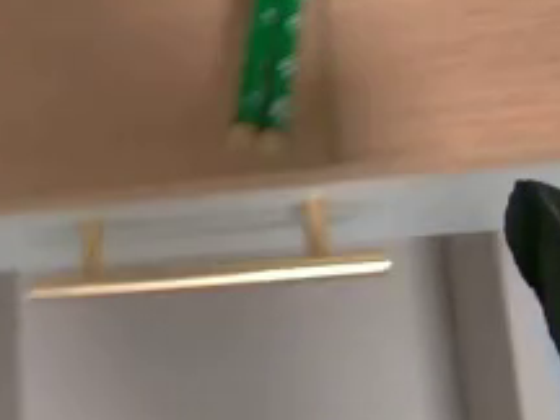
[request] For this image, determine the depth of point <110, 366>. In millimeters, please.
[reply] I'd estimate 605 millimeters.
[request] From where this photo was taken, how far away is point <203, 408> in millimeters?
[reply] Estimated at 604 millimeters.
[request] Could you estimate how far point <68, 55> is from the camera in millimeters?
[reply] Its depth is about 231 millimeters.
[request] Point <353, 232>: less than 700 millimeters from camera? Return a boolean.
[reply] True
